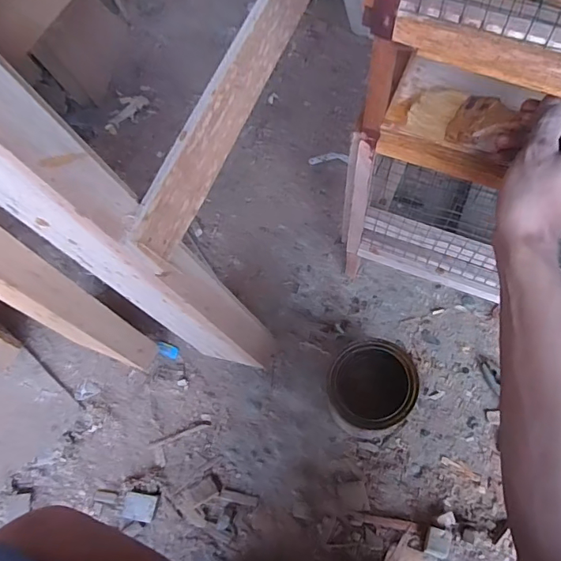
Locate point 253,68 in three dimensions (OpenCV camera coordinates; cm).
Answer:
(-2.7, -22.1, 53.1)

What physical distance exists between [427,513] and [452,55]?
1.754ft

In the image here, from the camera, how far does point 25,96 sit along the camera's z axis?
348mm

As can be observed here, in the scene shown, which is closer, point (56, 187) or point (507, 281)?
point (507, 281)

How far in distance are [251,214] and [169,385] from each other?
310 mm

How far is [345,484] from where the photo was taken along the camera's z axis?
0.62 m

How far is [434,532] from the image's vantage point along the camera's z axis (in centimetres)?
56.7

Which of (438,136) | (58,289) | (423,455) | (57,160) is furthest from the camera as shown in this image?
(423,455)

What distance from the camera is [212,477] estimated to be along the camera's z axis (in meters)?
0.65

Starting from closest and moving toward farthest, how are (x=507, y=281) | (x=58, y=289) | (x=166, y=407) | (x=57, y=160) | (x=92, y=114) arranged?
(x=507, y=281)
(x=57, y=160)
(x=58, y=289)
(x=166, y=407)
(x=92, y=114)

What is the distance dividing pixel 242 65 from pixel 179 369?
41.8cm

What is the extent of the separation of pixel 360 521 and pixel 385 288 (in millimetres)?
341

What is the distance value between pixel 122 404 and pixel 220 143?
0.42 metres

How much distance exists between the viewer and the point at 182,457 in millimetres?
667

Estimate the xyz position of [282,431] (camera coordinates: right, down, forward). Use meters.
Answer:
(0.003, 0.218, 0.665)

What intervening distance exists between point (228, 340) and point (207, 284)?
0.10m

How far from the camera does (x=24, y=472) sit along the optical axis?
0.66 m

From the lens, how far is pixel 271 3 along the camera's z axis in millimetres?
546

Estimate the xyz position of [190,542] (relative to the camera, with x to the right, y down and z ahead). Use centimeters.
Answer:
(-12.2, 35.5, 61.9)

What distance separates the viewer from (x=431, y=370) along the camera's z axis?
667mm

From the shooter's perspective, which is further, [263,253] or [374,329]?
[263,253]

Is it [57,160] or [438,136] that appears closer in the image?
[57,160]

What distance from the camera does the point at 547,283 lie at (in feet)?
1.01
